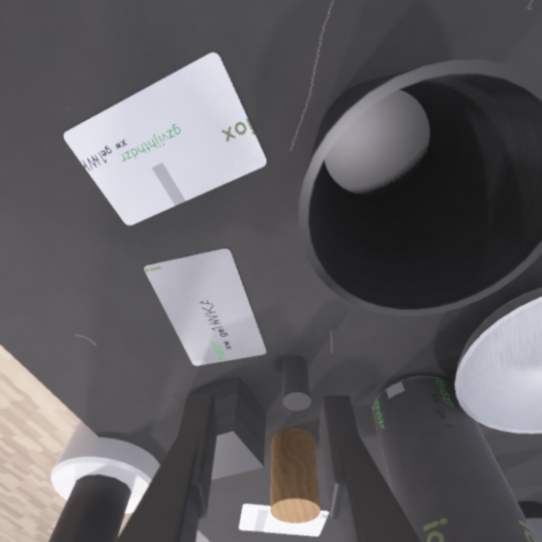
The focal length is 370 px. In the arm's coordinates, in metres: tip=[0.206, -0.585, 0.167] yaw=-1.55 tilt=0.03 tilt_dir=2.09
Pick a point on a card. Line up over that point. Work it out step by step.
Card: pixel (207, 306)
Going straight down, the gripper lands at: (274, 244)
Error right in the picture ≈ -0.042 m
Error up in the picture ≈ -0.044 m
Picture right, in the arm's axes = (cos(yaw), sin(yaw)) = (cos(-1.55), sin(-1.55)) = (0.021, -1.000)
Picture up, in the arm's axes = (-sin(yaw), cos(yaw)) = (1.000, 0.021)
Move = error right × picture right + error up × picture up = -0.042 × (0.021, -1.000) + (-0.044) × (1.000, 0.021) = (-0.045, 0.041) m
New position = tip + move = (0.206, -0.585) + (-0.045, 0.041) = (0.161, -0.544) m
Distance to move = √((-0.045)² + 0.041²) = 0.061 m
Lined up to begin with (within 0.02 m)? 0.061 ≥ 0.02, so no
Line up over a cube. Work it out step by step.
Cube: pixel (236, 428)
Going straight down, the gripper lands at: (274, 244)
Error right in the picture ≈ -0.023 m
Error up in the picture ≈ -0.113 m
Picture right, in the arm's axes = (cos(yaw), sin(yaw)) = (cos(-1.55), sin(-1.55)) = (0.021, -1.000)
Picture up, in the arm's axes = (-sin(yaw), cos(yaw)) = (1.000, 0.021)
Move = error right × picture right + error up × picture up = -0.023 × (0.021, -1.000) + (-0.113) × (1.000, 0.021) = (-0.113, 0.021) m
New position = tip + move = (0.206, -0.585) + (-0.113, 0.021) = (0.093, -0.564) m
Distance to move = √((-0.113)² + 0.021²) = 0.115 m
Lined up to begin with (within 0.02 m)? 0.115 ≥ 0.02, so no
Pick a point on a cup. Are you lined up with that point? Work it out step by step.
Cup: pixel (426, 187)
Going straight down, the gripper lands at: (274, 244)
Error right in the picture ≈ 0.070 m
Error up in the picture ≈ 0.042 m
Picture right, in the arm's axes = (cos(yaw), sin(yaw)) = (cos(-1.55), sin(-1.55)) = (0.021, -1.000)
Picture up, in the arm's axes = (-sin(yaw), cos(yaw)) = (1.000, 0.021)
Move = error right × picture right + error up × picture up = 0.070 × (0.021, -1.000) + 0.042 × (1.000, 0.021) = (0.043, -0.069) m
New position = tip + move = (0.206, -0.585) + (0.043, -0.069) = (0.249, -0.654) m
Distance to move = √(0.043² + (-0.069)²) = 0.081 m
Lined up (within 0.02 m)? 0.081 ≥ 0.02, so no
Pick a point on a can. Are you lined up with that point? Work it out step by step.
Can: pixel (444, 466)
Going straight down, the gripper lands at: (274, 244)
Error right in the picture ≈ 0.097 m
Error up in the picture ≈ -0.102 m
Picture right, in the arm's axes = (cos(yaw), sin(yaw)) = (cos(-1.55), sin(-1.55)) = (0.021, -1.000)
Picture up, in the arm's axes = (-sin(yaw), cos(yaw)) = (1.000, 0.021)
Move = error right × picture right + error up × picture up = 0.097 × (0.021, -1.000) + (-0.102) × (1.000, 0.021) = (-0.100, -0.099) m
New position = tip + move = (0.206, -0.585) + (-0.100, -0.099) = (0.106, -0.684) m
Distance to move = √((-0.100)² + (-0.099)²) = 0.141 m
Lined up (within 0.02 m)? 0.141 ≥ 0.02, so no
